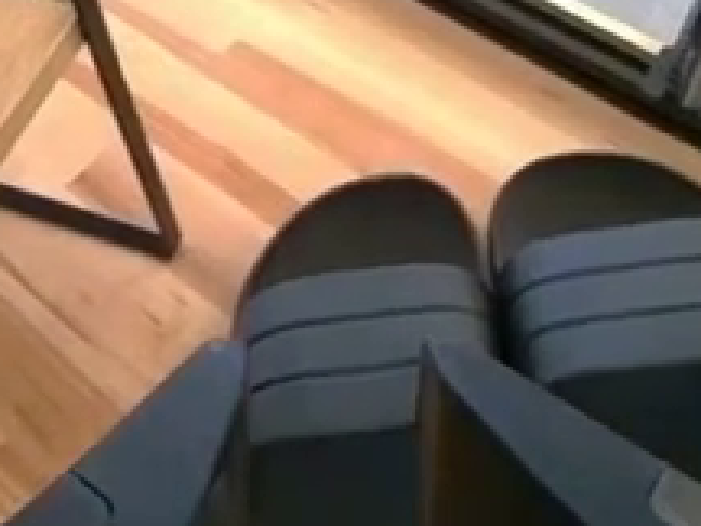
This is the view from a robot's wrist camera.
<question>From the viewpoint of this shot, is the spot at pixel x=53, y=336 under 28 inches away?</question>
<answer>yep</answer>
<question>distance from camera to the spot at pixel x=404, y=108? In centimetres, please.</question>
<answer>approximately 48.0 centimetres</answer>
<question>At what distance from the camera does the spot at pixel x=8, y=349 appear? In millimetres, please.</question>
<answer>approximately 431 millimetres</answer>
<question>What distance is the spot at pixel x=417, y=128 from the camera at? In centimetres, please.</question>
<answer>approximately 47.4 centimetres</answer>
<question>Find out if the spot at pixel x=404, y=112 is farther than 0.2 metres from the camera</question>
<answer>yep</answer>
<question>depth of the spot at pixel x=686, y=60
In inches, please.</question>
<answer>approximately 17.6 inches</answer>
